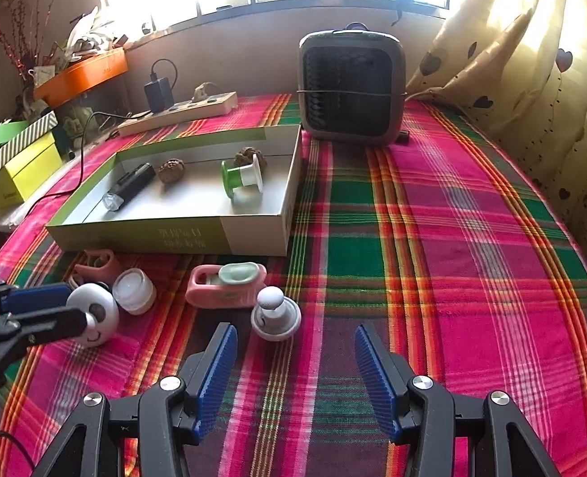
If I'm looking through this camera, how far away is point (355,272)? about 169 mm
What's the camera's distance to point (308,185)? about 246 mm
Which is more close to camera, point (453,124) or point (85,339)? point (85,339)
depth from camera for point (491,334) about 125 mm
